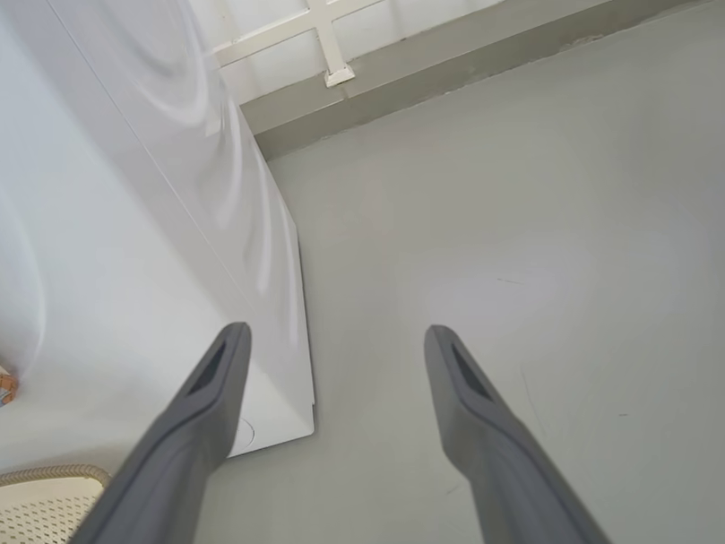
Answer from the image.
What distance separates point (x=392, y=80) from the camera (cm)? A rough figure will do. 91 centimeters
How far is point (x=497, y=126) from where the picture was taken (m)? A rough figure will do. 0.80 meters
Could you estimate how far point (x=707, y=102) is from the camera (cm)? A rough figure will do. 67 centimeters
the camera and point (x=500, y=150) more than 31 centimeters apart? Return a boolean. True
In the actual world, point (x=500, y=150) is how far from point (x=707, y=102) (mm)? 292 millimeters
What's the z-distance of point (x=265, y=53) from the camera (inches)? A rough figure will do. 38 inches
